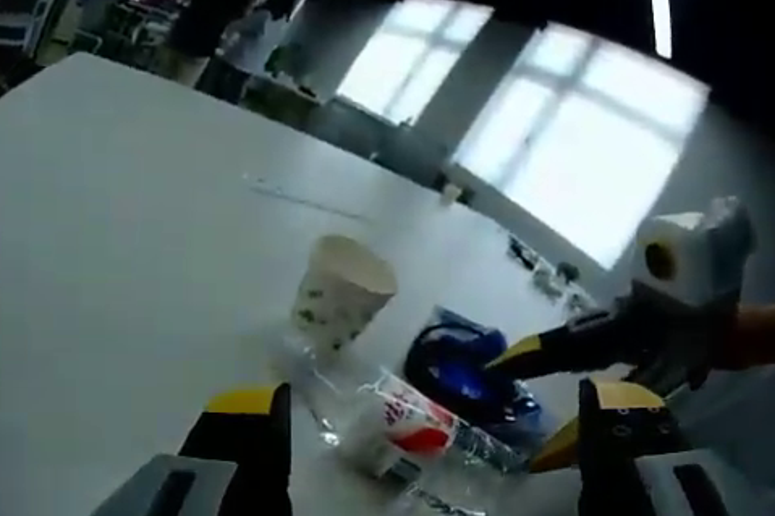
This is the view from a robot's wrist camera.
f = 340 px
Would the gripper, opening to 3 cm, be wide enough for the paper cup at 348,283? Return JSON. -> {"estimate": false}
Left or right: which way does the long white strip at 660,21 travel to reach the paper cup at 348,283 in this shot? Return JSON. -> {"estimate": "left"}
To be at the long white strip at 660,21, must the paper cup at 348,283 go farther from the camera or closer to it? Return JSON. -> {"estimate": "farther"}
To put the paper cup at 348,283 at the long white strip at 660,21, which way in the frame must it move? Answer with up or down. Return JSON. -> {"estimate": "up"}
